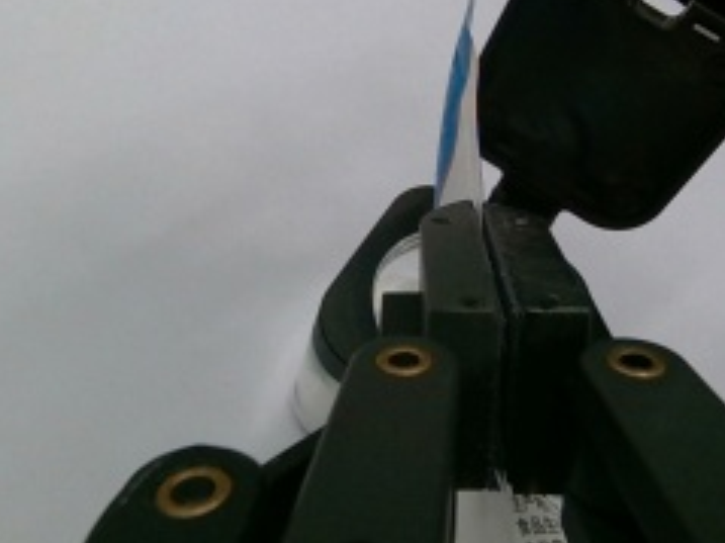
- depth reading for pixel <517, 141>: 20.7 cm
- pixel <180, 414> depth estimate: 24.7 cm
- pixel <486, 323> camera range: 8.0 cm
- pixel <326, 144> camera distance: 32.3 cm
- extra camera distance pixel <677, 253> compared to pixel <483, 128>: 12.6 cm
- measured distance pixel <677, 253> to pixel <517, 141>: 17.6 cm
